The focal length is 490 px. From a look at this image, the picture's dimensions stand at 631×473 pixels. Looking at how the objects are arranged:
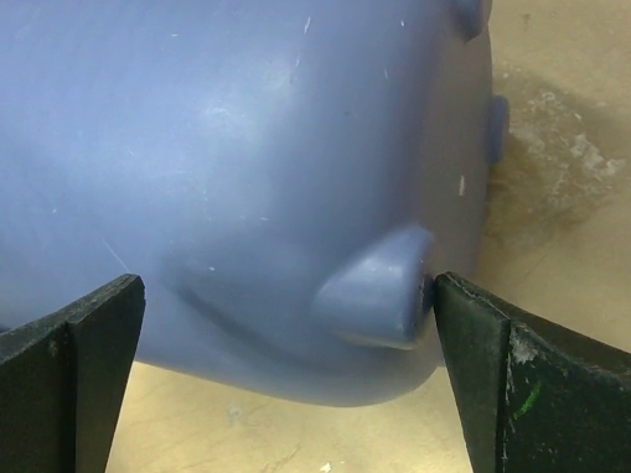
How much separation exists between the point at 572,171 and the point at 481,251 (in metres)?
0.067

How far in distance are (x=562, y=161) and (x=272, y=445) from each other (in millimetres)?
266

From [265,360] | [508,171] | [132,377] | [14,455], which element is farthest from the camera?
[132,377]

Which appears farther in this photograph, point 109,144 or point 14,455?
point 109,144

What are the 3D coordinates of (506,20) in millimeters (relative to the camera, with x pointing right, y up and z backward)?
(121, 137, -310)

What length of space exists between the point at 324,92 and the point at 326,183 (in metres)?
0.025

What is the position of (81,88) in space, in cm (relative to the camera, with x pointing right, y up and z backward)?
(-7.9, 5.0, -15.9)

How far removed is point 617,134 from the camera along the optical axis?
27.0 cm

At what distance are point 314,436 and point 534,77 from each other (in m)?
0.270

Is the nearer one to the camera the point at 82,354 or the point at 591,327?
the point at 82,354

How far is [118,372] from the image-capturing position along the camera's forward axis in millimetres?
125

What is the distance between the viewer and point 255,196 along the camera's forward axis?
0.133 metres

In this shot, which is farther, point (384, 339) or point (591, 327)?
point (591, 327)

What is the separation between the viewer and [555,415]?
83 millimetres

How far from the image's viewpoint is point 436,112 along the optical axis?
0.152m

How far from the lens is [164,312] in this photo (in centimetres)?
16.1

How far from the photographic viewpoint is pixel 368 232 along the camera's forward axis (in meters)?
0.133

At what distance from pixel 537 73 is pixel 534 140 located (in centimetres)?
4.2

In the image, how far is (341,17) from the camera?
0.133 metres

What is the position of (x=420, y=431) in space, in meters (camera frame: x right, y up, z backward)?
(0.064, -0.118, -0.299)

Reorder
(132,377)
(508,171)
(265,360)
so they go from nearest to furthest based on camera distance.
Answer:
(265,360) < (508,171) < (132,377)

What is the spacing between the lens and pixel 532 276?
11.05 inches

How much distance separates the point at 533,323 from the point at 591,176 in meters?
0.208
